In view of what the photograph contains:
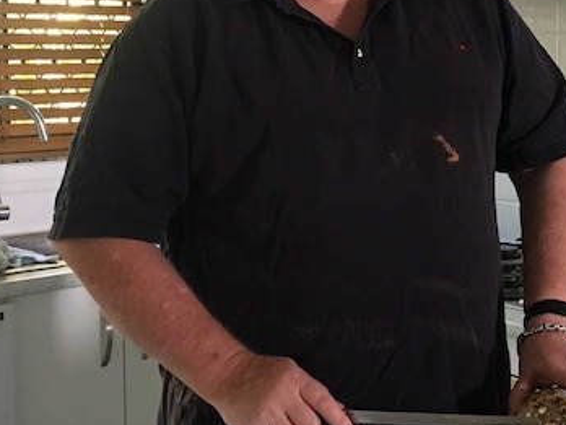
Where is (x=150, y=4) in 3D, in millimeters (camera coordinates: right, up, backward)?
(-161, 255, -1412)

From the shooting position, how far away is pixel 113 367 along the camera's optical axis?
272 centimetres

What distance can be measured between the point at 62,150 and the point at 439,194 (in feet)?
6.34

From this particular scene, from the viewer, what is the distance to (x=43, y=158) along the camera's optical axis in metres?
3.15

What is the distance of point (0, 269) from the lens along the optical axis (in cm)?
261

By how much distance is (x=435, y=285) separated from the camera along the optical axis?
4.65 feet

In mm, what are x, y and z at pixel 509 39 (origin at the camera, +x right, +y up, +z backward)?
(312, 237, -1545)

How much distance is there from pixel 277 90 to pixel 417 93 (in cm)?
18

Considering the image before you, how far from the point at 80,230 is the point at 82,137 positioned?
0.12 metres

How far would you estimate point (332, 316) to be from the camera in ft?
4.53

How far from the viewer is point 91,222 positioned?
131cm

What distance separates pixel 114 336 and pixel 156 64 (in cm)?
143

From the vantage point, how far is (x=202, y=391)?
1.26 m

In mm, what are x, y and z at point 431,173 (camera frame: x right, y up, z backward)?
(186, 49, -1422)

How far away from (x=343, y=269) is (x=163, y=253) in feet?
0.78

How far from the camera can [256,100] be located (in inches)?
54.0

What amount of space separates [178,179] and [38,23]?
74.1 inches

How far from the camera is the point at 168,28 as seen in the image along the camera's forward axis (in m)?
1.37
